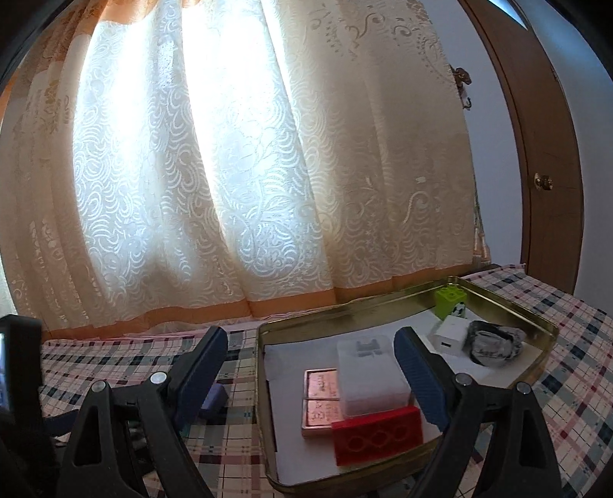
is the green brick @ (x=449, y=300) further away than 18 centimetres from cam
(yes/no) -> yes
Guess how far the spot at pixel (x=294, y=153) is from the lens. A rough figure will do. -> approx. 31 centimetres
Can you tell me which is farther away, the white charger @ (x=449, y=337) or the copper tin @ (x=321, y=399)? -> the white charger
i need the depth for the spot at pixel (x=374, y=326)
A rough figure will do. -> approx. 29 centimetres
